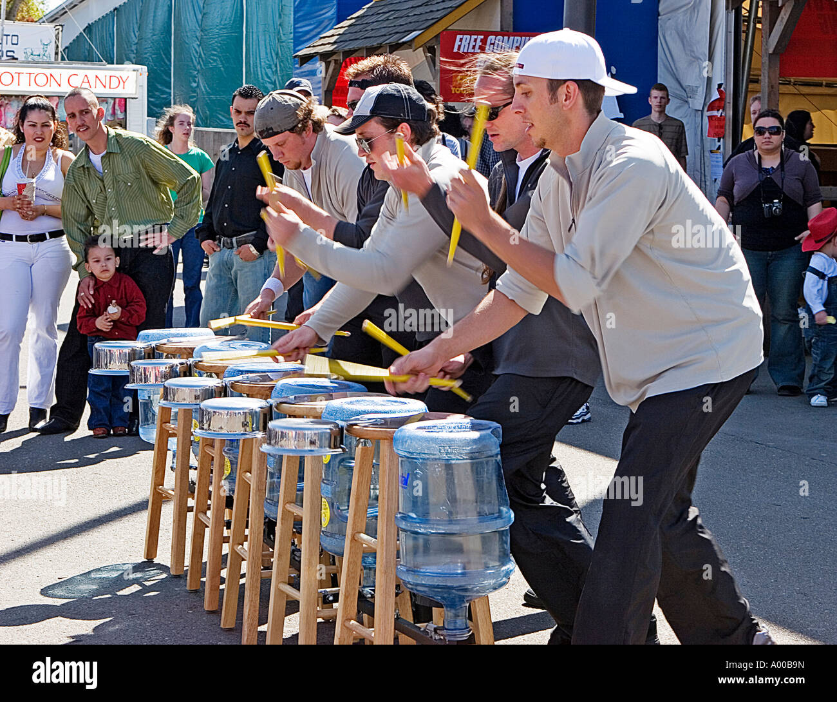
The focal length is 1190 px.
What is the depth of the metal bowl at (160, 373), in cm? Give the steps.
Edges: (129, 374), (188, 374)
Physical span: about 24.9 cm
Span in pixels = 188 - 129 = 59 px
Depth = focal length * physical span / span in pixels = 1190 * 24.9 / 59 = 502.2 cm
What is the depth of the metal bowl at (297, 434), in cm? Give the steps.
Edges: (261, 446), (345, 448)
Physical span: about 24.6 cm
Span in pixels = sqrt((345 - 261)^2 + (448 - 446)^2) = 84 px
Depth = focal length * physical span / span in pixels = 1190 * 24.6 / 84 = 348.5 cm
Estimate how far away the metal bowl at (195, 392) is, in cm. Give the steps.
Edges: (162, 392), (224, 392)
Physical span: about 23.7 cm
Span in pixels = 224 - 162 = 62 px
Depth = focal length * physical span / span in pixels = 1190 * 23.7 / 62 = 454.9 cm
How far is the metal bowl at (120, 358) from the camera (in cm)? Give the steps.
Edges: (92, 355), (152, 355)
Physical span: about 27.7 cm
Span in pixels = 152 - 92 = 60 px
Depth = focal length * physical span / span in pixels = 1190 * 27.7 / 60 = 549.4 cm
